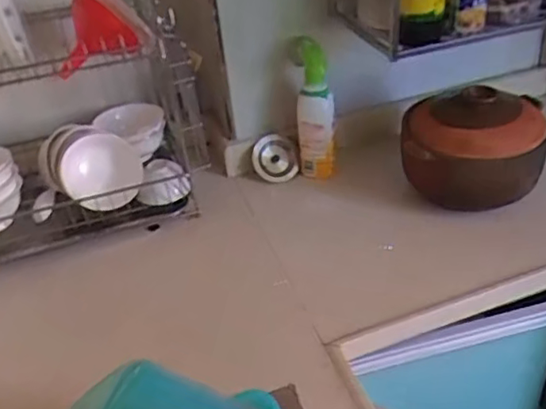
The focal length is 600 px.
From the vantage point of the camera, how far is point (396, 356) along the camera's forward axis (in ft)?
2.669

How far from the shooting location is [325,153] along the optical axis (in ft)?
3.408

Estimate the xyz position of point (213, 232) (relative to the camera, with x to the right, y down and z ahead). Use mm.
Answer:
(-96, 45, 967)

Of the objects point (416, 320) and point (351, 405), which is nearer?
point (351, 405)

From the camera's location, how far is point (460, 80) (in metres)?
1.050

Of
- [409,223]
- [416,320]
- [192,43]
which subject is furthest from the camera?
[192,43]

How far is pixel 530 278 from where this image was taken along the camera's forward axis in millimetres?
837

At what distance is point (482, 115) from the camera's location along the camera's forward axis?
0.954 meters

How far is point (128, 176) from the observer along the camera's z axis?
97.1 centimetres

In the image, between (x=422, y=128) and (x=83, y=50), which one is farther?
(x=422, y=128)

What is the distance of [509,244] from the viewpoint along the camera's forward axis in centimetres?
93.3

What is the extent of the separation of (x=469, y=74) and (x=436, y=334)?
1.571 feet

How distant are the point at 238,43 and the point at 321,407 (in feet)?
1.826

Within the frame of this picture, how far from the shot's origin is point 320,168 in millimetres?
1071

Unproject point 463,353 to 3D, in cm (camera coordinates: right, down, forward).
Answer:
(27.5, 21.7, 85.2)

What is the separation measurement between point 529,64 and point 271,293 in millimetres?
722

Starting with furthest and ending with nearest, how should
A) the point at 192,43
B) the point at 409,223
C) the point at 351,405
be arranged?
the point at 192,43 > the point at 409,223 > the point at 351,405

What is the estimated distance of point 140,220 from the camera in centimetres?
94.0

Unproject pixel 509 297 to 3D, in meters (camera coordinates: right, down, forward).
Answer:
(0.345, 0.136, 0.854)

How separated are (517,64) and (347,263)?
0.550 m

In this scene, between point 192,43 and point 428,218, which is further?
point 192,43

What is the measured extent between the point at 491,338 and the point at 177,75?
0.594 meters

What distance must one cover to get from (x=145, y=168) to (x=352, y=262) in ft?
1.188
